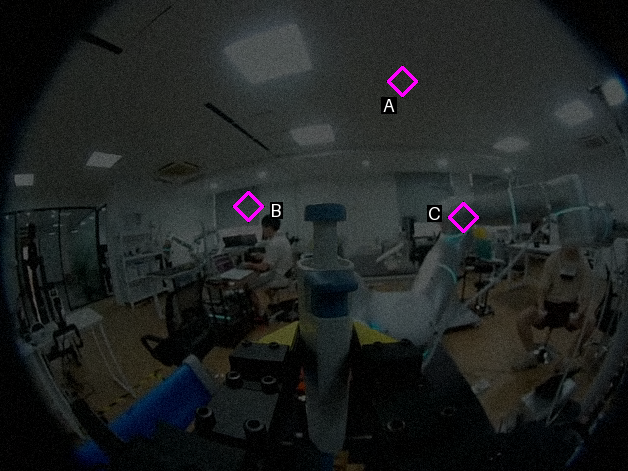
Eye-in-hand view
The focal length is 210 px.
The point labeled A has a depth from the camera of 1.53 m.
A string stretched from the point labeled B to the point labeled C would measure 5.83 m.
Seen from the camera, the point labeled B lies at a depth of 5.63 m.
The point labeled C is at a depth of 0.48 m.
